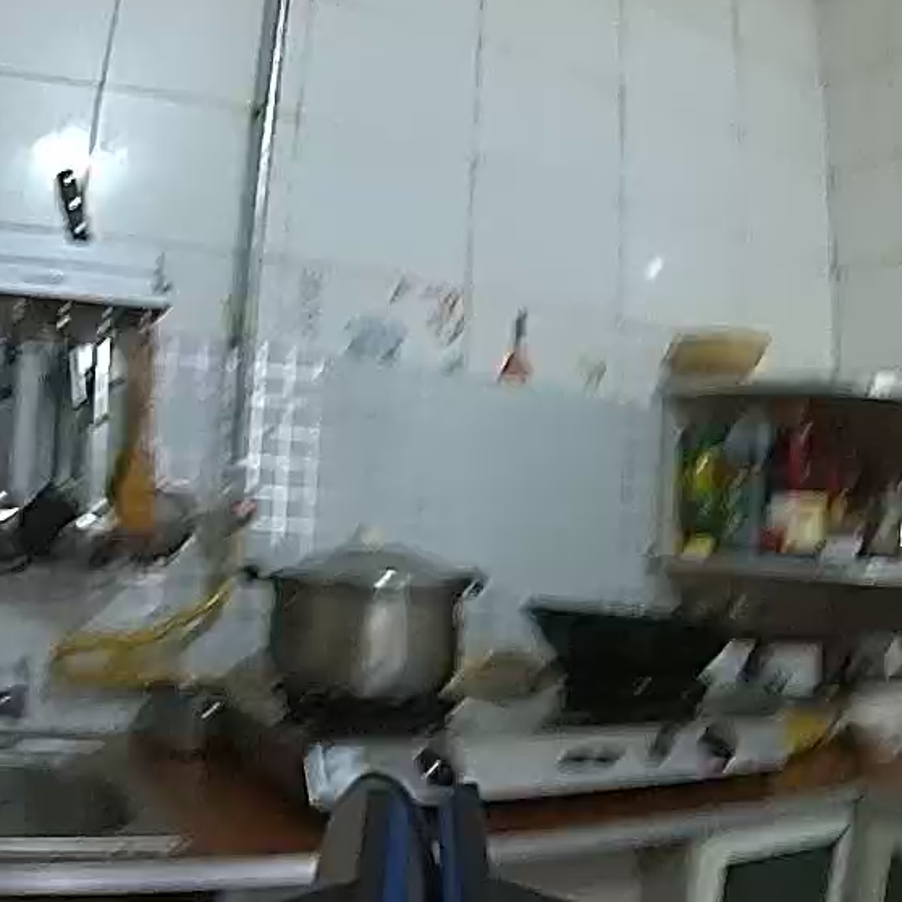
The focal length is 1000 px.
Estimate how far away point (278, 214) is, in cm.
150.0
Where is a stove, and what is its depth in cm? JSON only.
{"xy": [514, 750], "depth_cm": 111.0}
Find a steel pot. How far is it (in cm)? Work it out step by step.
Location: (362, 619)
Endpoints: (271, 611), (457, 632)
Size in pixels = √((457 - 271)² + (632 - 611)²) = 187 px
Real size ≈ 22.6 cm
Distance = focal length · real size / size in pixels = 1000 · 22.6 / 187 = 120.9 cm
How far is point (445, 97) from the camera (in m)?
1.624
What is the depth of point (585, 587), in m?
1.782
